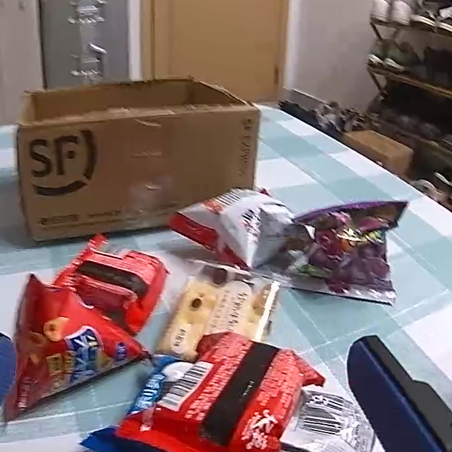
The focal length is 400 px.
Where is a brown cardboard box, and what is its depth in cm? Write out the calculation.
Position in the image: (138, 165)
Edges: (16, 170), (258, 138)
Apparent span = √((258 - 16)² + (170 - 138)²) = 244 px
Real span ≈ 23.1 cm
Depth = focal length · real span / apparent span = 400 · 23.1 / 244 = 37.9 cm
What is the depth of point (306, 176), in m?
0.546
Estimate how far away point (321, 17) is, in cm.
240.6
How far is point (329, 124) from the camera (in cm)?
205.3
